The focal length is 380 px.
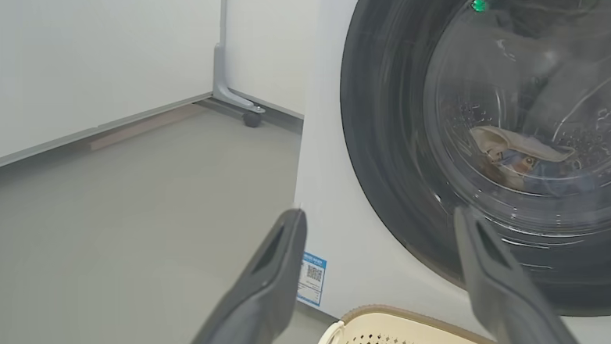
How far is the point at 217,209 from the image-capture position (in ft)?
2.64

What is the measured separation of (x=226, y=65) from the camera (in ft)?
3.48

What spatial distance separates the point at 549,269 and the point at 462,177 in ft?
0.46

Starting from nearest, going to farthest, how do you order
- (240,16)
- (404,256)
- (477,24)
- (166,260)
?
1. (477,24)
2. (404,256)
3. (166,260)
4. (240,16)

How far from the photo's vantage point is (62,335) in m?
0.57

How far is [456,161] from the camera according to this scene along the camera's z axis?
0.41 m

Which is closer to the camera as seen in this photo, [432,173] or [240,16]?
[432,173]

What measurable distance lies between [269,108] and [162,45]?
0.993 ft

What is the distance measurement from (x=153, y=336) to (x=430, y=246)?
16.03 inches

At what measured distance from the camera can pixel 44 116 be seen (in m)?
0.80

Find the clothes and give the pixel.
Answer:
[521, 155]

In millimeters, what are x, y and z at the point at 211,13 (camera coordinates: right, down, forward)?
(-233, -398, 979)

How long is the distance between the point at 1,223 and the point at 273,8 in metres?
0.67

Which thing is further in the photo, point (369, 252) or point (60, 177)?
point (60, 177)

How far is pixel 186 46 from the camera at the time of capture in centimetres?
97.4

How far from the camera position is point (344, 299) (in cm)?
55.6

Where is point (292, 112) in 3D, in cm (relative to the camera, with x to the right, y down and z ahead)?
(-3.1, -15.9, 102.3)

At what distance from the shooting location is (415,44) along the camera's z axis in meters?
0.36
